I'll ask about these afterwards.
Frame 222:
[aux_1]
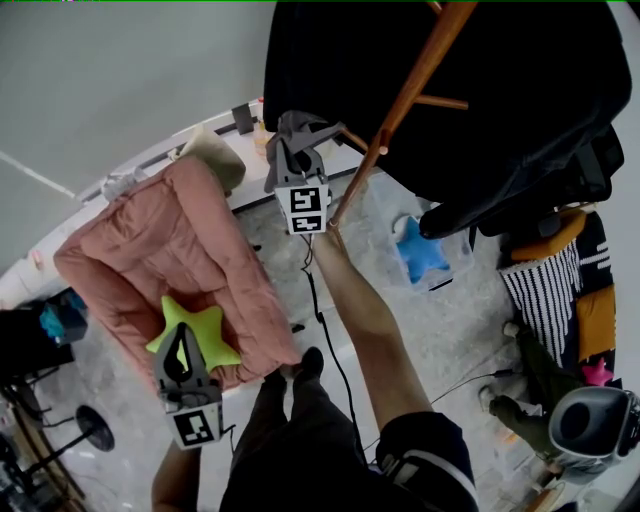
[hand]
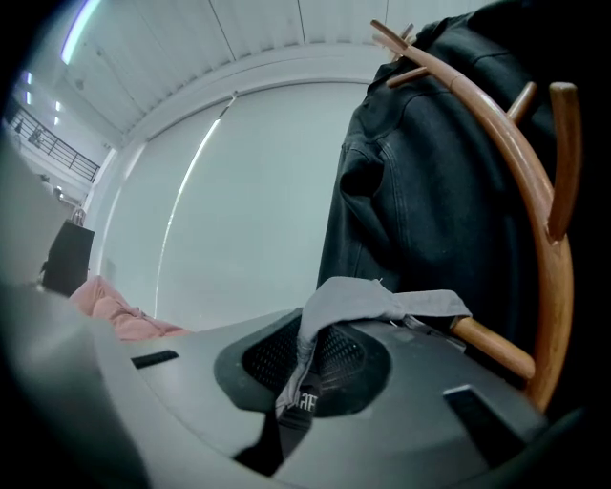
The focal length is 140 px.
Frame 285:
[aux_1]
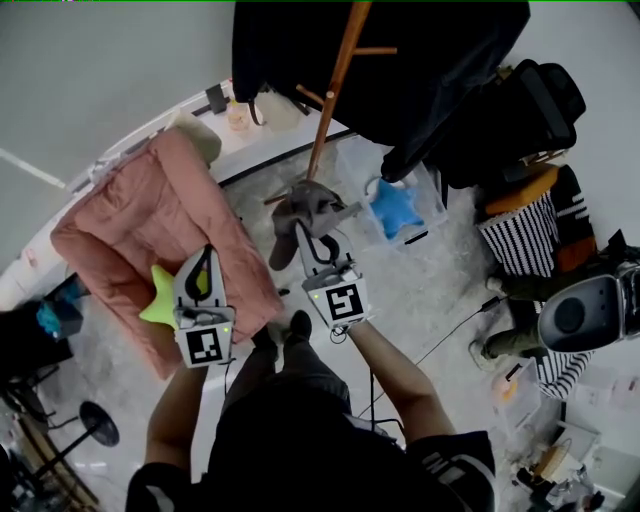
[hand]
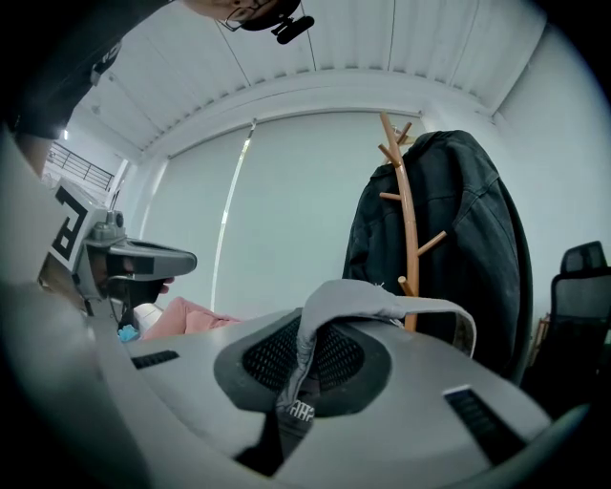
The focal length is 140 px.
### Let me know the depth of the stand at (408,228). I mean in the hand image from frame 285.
It's about 36.6 cm away.

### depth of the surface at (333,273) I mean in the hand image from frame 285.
Around 89.0 cm.

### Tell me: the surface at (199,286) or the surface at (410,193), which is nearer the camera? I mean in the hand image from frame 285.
Should be the surface at (410,193).

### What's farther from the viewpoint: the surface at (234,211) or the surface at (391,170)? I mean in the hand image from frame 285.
The surface at (234,211) lies farther out.

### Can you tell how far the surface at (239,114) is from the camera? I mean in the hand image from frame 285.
It's 131.5 cm away.

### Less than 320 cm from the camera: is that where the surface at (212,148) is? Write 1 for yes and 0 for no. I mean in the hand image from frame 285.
1

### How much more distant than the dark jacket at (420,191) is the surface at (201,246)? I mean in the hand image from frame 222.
50.6 cm more distance.

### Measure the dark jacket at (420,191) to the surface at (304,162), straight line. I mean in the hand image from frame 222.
Around 66.9 cm, point to point.

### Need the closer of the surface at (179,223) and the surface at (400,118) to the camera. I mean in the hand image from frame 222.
The surface at (400,118) is closer.

